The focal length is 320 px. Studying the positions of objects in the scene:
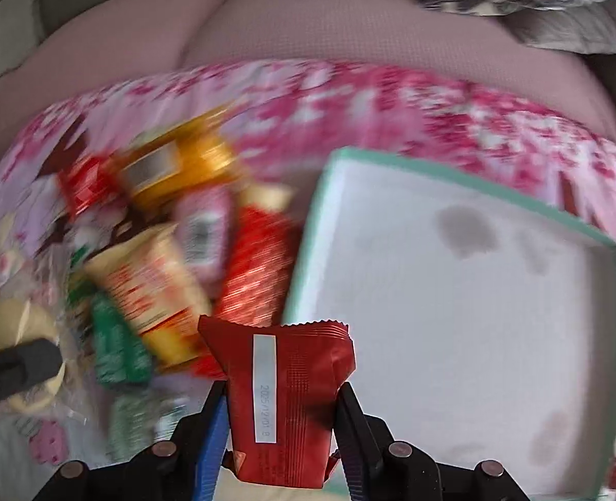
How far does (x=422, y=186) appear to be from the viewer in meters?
0.225

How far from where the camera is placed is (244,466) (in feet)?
0.328

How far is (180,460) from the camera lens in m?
0.064

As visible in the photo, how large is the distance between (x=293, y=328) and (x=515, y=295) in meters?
0.183

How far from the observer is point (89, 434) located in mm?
171

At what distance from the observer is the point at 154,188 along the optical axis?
0.199 m

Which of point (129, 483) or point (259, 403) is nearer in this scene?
point (129, 483)

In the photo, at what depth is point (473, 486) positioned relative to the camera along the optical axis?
57 mm

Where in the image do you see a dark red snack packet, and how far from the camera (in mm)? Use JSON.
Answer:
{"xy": [283, 401], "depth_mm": 103}

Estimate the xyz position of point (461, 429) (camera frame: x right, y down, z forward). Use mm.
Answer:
(104, 110, 164)

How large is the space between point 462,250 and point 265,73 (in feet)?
0.860

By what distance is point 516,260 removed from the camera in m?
0.208

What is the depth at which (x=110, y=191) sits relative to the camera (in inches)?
9.62

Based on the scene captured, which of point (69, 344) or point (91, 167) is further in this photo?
point (91, 167)

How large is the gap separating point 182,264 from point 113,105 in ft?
0.921

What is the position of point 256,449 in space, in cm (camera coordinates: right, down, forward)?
(-1.9, 7.4, 10.1)

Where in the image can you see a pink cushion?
(273, 20)

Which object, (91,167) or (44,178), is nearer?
(91,167)

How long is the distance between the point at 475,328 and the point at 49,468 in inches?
14.42
